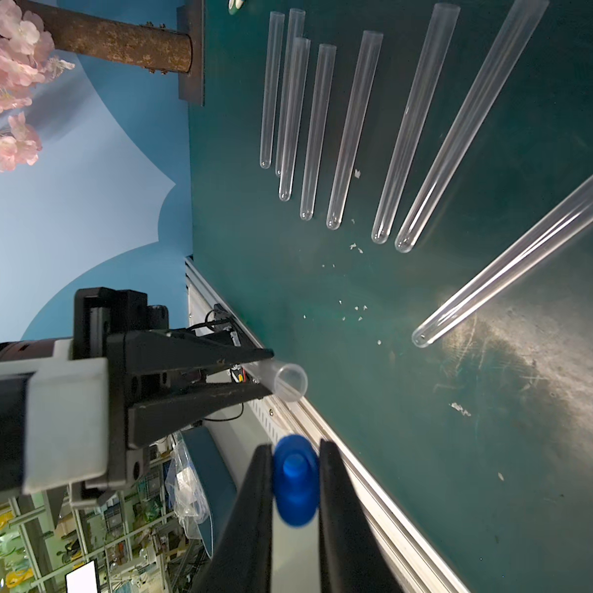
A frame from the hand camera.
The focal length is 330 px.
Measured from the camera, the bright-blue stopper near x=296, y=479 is 3.3 inches away.
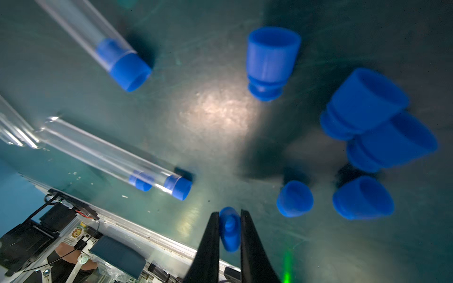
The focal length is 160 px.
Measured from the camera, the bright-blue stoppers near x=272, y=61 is 1.9 inches away.
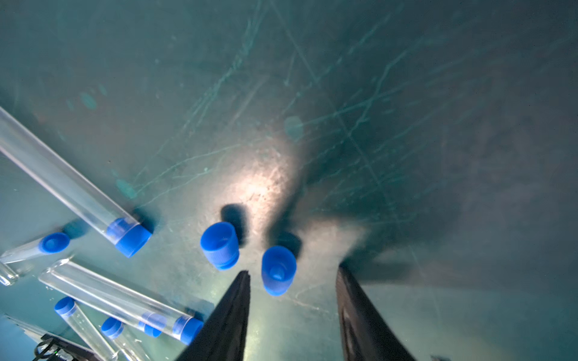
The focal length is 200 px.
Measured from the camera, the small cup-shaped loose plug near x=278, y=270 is 3.4 inches away.
